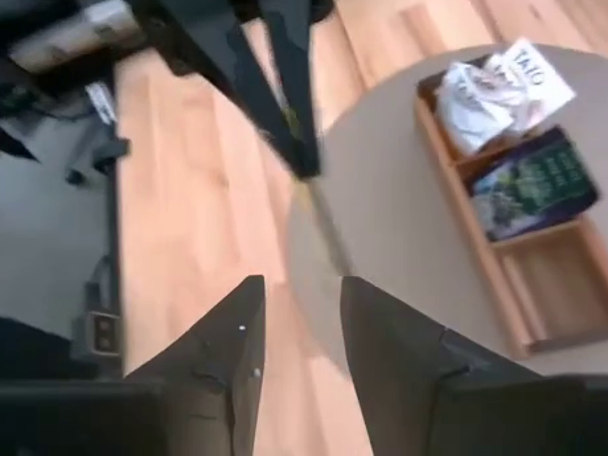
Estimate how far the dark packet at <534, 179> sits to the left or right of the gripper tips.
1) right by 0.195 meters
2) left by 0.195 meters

1

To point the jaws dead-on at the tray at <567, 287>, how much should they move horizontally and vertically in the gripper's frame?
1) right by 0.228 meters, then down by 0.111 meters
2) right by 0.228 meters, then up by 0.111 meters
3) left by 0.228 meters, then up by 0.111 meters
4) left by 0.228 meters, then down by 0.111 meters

1

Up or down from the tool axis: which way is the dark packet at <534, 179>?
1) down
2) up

1

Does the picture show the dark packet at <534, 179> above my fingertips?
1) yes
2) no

1

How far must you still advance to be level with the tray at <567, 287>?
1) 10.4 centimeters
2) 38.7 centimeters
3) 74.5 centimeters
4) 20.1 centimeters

4

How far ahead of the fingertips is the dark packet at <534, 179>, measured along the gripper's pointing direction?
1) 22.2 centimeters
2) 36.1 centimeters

1

